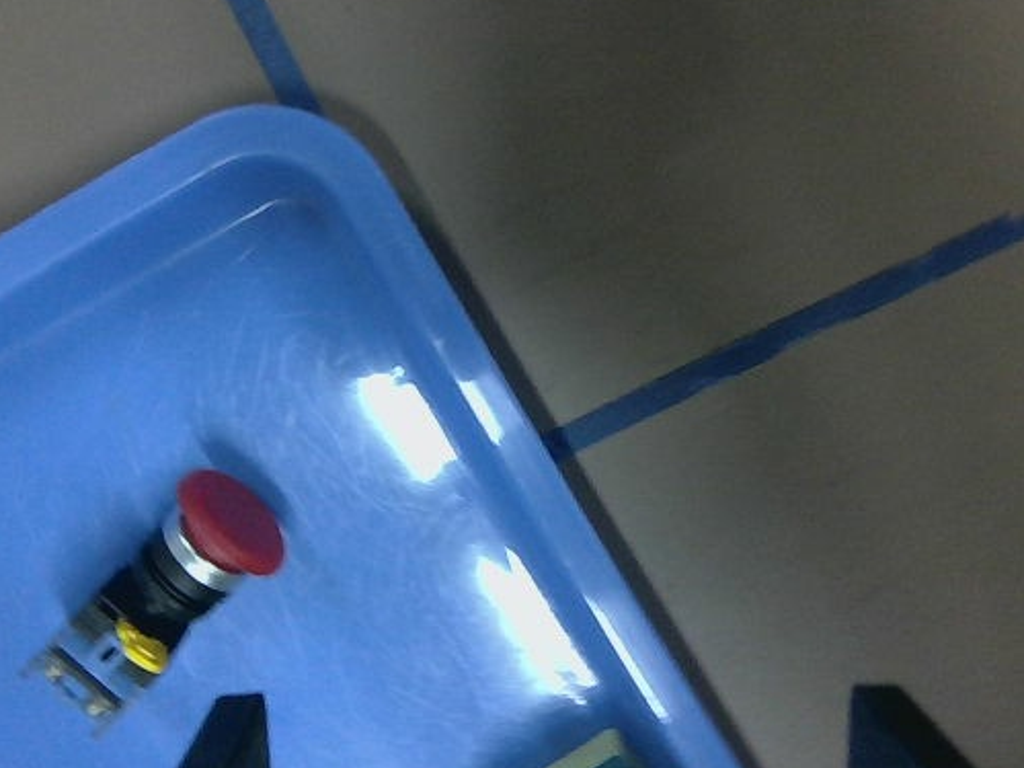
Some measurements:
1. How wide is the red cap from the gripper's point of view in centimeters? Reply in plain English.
The real-world width of the red cap is close to 3.8 cm.
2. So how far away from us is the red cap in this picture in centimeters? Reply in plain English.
The red cap has a depth from the camera of 27.5 cm.
